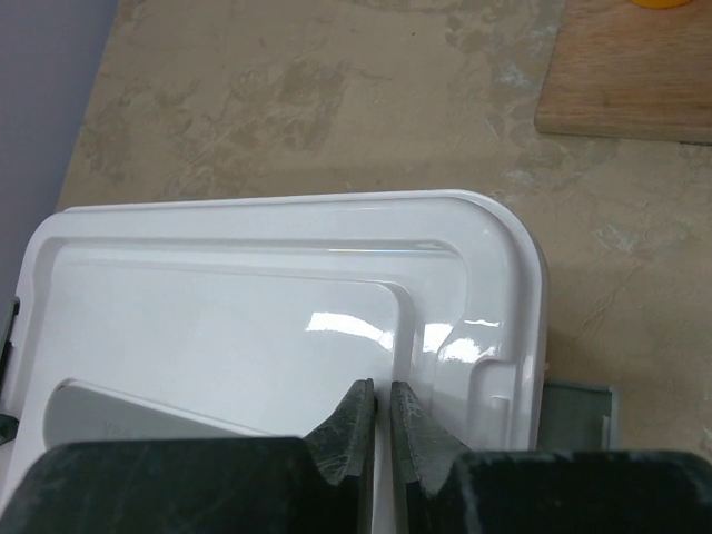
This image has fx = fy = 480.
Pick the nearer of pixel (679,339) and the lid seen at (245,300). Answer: lid seen at (245,300)
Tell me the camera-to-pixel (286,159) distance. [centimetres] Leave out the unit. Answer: 41.3
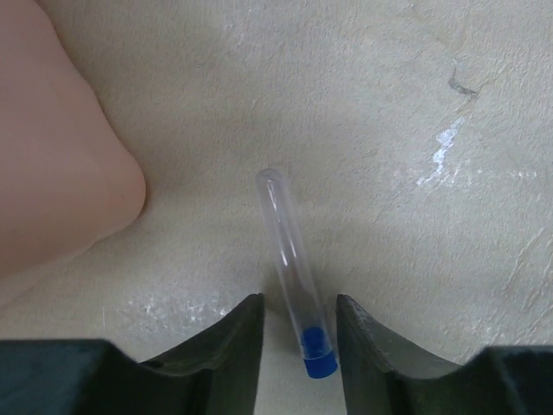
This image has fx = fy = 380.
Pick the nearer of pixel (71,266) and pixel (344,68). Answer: pixel (344,68)
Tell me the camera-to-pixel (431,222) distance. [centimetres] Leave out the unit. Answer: 14.4
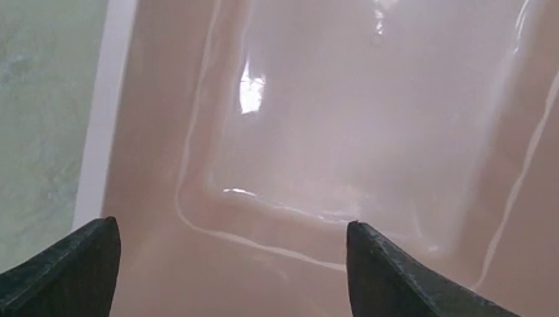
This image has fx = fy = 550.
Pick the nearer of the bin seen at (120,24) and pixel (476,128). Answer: bin seen at (120,24)
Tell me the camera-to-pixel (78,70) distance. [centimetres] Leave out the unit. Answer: 34.4
